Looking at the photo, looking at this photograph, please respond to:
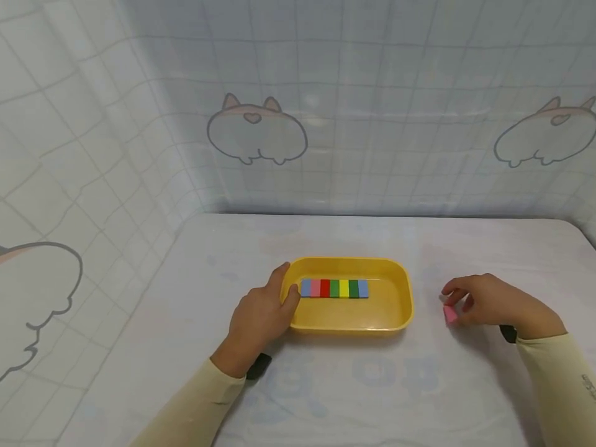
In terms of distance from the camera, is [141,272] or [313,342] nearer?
[313,342]

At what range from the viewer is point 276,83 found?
51.9cm

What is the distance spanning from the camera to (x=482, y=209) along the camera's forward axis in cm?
71.2

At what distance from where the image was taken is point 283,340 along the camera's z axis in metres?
0.532

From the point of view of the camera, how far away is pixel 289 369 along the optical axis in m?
0.496

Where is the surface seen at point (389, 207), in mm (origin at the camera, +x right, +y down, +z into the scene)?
(246, -46, 749)

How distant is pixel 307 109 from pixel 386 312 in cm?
45.8

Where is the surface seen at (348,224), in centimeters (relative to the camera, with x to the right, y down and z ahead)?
(13.3, 0.3, 74.4)

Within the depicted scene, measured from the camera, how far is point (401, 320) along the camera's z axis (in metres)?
0.526

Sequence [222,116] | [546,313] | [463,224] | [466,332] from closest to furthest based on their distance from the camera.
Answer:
[546,313] < [466,332] < [222,116] < [463,224]

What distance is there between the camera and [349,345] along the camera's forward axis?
1.689ft

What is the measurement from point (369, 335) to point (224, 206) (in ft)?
1.751

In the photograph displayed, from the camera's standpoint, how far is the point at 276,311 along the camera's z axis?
47.4cm

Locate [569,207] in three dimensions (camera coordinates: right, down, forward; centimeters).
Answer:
(69.3, -4.6, 65.7)

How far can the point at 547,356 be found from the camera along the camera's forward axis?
0.348 meters

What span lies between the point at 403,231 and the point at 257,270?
0.372m

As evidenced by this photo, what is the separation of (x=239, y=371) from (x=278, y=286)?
0.492 feet

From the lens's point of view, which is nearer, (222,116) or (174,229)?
(222,116)

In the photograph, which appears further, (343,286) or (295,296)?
(343,286)

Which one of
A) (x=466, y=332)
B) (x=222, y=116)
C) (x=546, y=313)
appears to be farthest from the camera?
(x=222, y=116)

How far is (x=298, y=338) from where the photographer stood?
1.741 feet

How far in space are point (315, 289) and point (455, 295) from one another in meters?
0.273

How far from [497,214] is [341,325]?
53.5 cm
